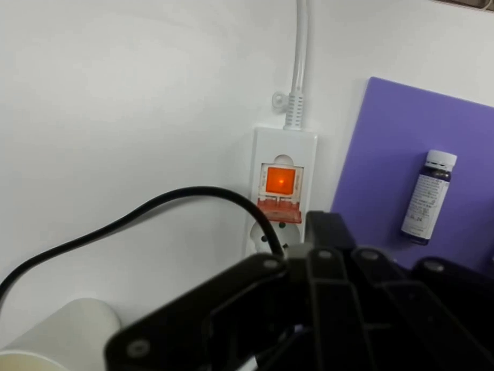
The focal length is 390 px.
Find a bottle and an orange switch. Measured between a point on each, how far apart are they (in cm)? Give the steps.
Bottle: at (432, 185), depth ≈ 32.0 cm
Orange switch: at (280, 175), depth ≈ 30.5 cm
Gap in the image plane ≈ 12.5 cm
Depth gap = 32.0 - 30.5 = 1.5 cm
Straight-line distance = √(gap in the image plane² + depth gap²) = √(12.5² + 1.5²) = 12.6 cm
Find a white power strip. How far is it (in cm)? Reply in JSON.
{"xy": [285, 148], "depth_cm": 29.9}
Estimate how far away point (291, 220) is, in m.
0.30
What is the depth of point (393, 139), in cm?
33.6
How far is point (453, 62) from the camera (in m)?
0.33
